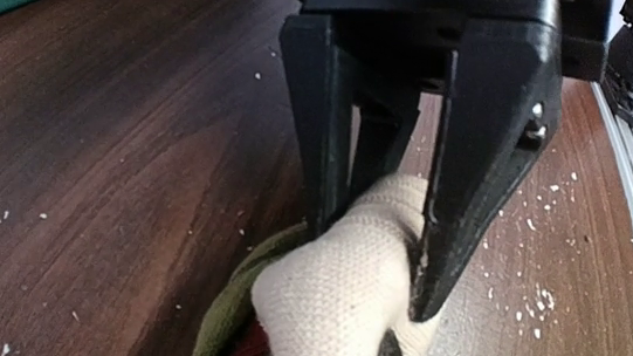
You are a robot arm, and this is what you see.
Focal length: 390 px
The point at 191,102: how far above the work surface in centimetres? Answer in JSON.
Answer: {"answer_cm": 0.0}
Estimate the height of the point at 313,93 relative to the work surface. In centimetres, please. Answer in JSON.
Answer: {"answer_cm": 5.7}
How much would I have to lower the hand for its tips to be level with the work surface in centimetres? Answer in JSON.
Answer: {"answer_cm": 2.8}
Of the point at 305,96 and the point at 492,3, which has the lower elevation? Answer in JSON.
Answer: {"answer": "point at 305,96"}
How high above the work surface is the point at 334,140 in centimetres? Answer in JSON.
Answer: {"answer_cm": 5.0}
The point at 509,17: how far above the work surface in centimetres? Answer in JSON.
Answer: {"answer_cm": 10.2}
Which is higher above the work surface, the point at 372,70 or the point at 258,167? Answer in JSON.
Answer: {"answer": "point at 372,70"}
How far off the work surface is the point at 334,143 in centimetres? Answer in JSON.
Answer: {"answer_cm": 4.9}
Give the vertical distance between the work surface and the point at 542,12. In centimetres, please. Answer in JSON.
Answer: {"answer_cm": 10.8}
